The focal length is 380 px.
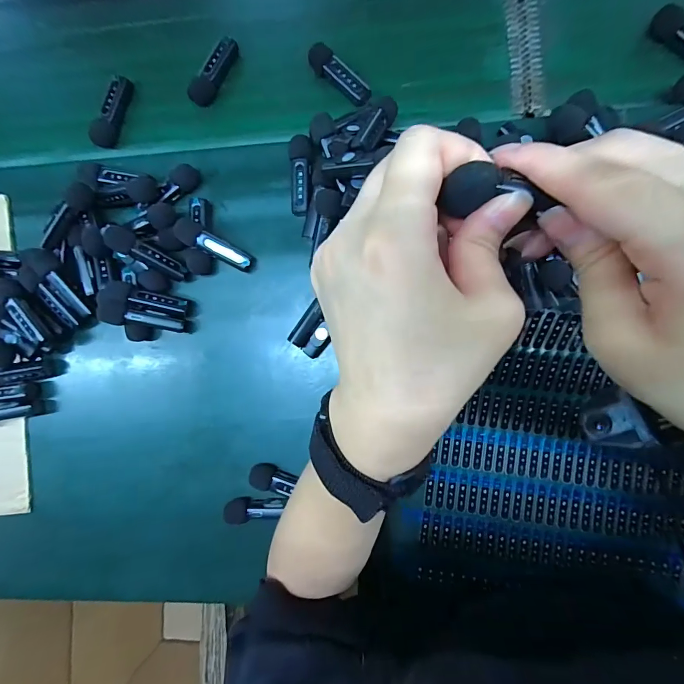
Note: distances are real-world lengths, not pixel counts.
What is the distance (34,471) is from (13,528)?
66 mm

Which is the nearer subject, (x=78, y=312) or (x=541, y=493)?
(x=541, y=493)

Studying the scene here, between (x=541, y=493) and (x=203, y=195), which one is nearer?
(x=541, y=493)

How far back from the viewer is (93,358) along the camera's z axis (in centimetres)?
35.5

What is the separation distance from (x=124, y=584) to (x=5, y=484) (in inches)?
5.74

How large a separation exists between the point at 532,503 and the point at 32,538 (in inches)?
18.24

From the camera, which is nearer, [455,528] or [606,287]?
[606,287]

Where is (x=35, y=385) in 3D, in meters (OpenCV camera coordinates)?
(-0.283, 0.041, 0.356)

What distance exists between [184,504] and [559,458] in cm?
32.4

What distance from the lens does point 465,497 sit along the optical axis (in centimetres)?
31.1

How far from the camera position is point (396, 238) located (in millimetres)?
111

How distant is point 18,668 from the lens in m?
0.52

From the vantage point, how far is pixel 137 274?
32.9 centimetres

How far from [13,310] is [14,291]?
18mm

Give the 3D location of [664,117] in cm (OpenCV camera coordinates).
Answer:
(24.6, -17.1, 28.7)

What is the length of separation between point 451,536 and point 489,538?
0.03 metres

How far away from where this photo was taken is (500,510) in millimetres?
308

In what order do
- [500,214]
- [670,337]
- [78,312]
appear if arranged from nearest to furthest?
[670,337]
[500,214]
[78,312]

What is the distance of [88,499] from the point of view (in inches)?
13.99

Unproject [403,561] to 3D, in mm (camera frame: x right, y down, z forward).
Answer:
(52, 186, 314)

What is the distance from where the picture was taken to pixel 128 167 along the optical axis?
0.35 meters

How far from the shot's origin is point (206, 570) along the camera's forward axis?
326 millimetres

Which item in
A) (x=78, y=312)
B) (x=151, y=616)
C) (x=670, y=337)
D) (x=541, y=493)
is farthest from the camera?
(x=151, y=616)
